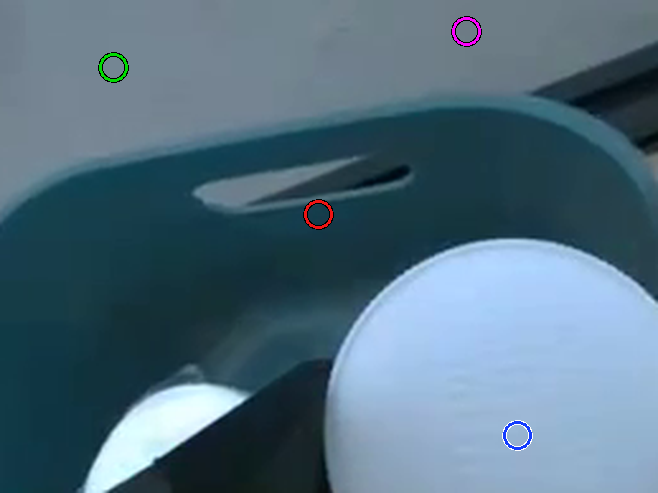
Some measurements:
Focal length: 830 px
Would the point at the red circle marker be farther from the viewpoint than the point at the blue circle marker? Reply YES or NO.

YES

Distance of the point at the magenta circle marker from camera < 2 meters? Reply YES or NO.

YES

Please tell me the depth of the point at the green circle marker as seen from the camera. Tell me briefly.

The camera is 1.437 meters from the point at the green circle marker.

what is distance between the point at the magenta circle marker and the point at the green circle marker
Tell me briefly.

Close to 0.612 meters.

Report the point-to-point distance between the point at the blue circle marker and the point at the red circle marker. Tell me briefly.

They're about 0.096 meters apart.

